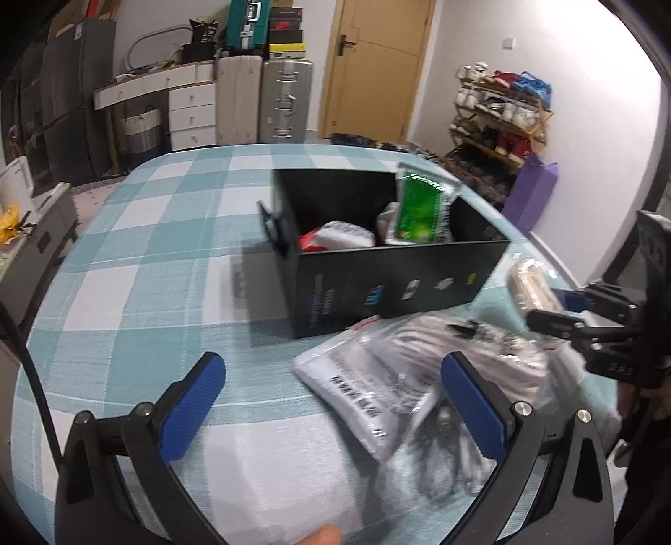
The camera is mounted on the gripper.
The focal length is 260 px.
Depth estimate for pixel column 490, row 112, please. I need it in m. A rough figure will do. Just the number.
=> 1.07
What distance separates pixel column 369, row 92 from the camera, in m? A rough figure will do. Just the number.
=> 1.90
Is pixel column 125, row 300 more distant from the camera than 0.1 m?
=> yes
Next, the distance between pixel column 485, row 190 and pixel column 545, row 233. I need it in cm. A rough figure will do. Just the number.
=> 50
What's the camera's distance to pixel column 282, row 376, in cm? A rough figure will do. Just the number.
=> 15
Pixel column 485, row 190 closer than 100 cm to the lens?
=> no
